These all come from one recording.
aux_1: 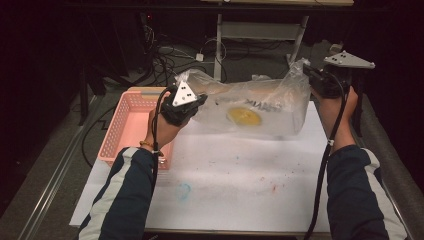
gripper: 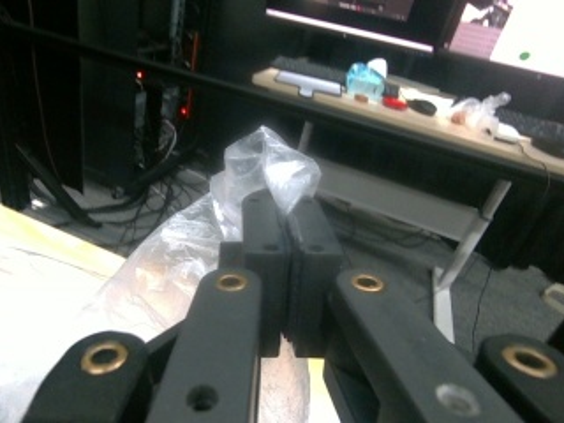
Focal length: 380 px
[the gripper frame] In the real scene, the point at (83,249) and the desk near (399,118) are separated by 0.85 m, point to point.
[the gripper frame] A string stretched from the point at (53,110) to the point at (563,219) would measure 2.18 m.
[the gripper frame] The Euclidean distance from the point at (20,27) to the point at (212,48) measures 0.91 m.
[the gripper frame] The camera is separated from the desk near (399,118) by 1.04 m.
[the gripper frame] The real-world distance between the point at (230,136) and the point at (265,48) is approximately 0.45 m.
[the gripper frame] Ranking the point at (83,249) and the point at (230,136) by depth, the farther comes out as the point at (230,136).
